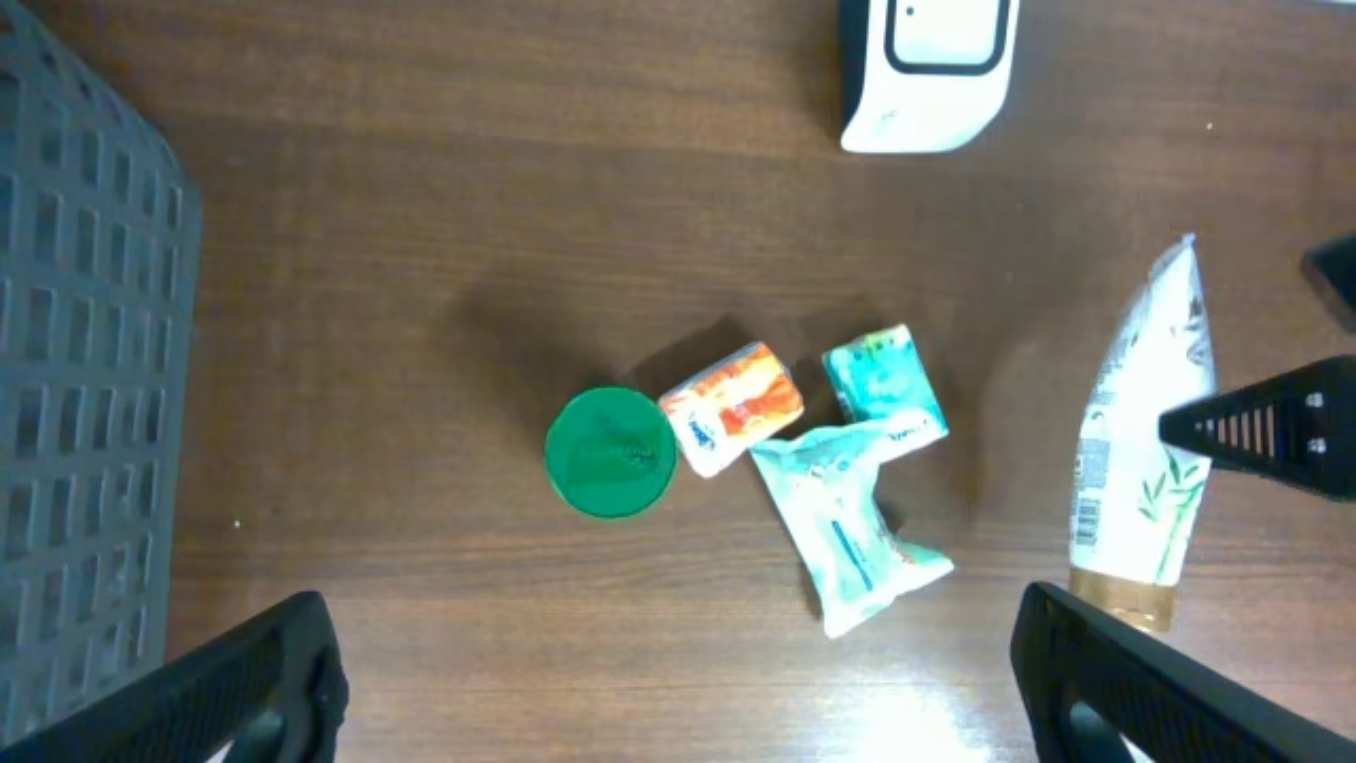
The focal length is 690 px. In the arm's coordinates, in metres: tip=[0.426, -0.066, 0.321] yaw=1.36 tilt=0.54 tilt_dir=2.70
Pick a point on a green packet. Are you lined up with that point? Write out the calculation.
Green packet: at (821, 467)
Going straight down, the gripper lands at: (609, 483)
Offset right in the image ~ 0.123 m
Offset up in the image ~ 0.006 m
Image right, in the arm's axes = (cos(yaw), sin(yaw)) = (cos(1.36), sin(1.36)) = (0.209, 0.978)
Image up, in the arm's axes = (-sin(yaw), cos(yaw)) = (-0.978, 0.209)
Move = offset right * image right + offset up * image up = 0.123 * (0.209, 0.978) + 0.006 * (-0.978, 0.209) = (0.020, 0.122) m
New position = tip + move = (0.426, -0.066) + (0.020, 0.122) = (0.446, 0.056) m
Distance to move = sqrt(0.020**2 + 0.122**2) = 0.124 m
Lined up (within 0.02 m)? 0.124 >= 0.02, so no
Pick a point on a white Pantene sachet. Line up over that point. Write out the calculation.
White Pantene sachet: at (1136, 475)
Going straight down, the gripper lands at: (609, 483)
Offset right in the image ~ 0.280 m
Offset up in the image ~ 0.005 m
Image right, in the arm's axes = (cos(yaw), sin(yaw)) = (cos(1.36), sin(1.36)) = (0.209, 0.978)
Image up, in the arm's axes = (-sin(yaw), cos(yaw)) = (-0.978, 0.209)
Move = offset right * image right + offset up * image up = 0.280 * (0.209, 0.978) + 0.005 * (-0.978, 0.209) = (0.054, 0.275) m
New position = tip + move = (0.426, -0.066) + (0.054, 0.275) = (0.480, 0.209) m
Distance to move = sqrt(0.054**2 + 0.275**2) = 0.280 m
Lined up to begin with (within 0.02 m)? 0.280 >= 0.02, so no
